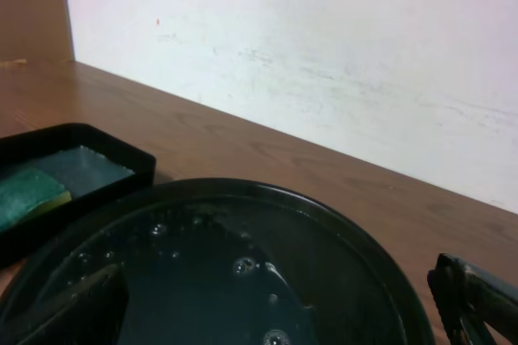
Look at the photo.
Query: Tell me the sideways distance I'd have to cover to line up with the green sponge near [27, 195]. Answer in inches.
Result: Left by 10.4 in.
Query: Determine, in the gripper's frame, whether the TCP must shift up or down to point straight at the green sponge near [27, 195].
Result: Down.
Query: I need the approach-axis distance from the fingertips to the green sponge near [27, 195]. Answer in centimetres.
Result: 21.7 cm.
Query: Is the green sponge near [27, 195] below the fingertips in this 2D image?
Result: No.
